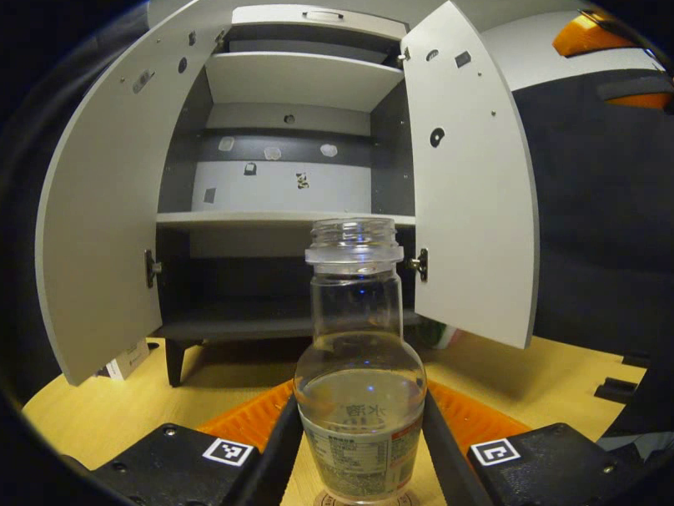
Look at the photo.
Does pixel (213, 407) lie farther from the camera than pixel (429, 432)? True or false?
true
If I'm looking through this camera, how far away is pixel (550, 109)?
82.9cm
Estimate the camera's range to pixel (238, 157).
62.7cm
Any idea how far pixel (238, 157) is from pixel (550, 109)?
144.2cm
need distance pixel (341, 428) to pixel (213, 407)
36.5cm
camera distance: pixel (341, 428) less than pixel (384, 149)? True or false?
true
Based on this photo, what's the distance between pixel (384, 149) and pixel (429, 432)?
66.7cm
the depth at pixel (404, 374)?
9.8cm
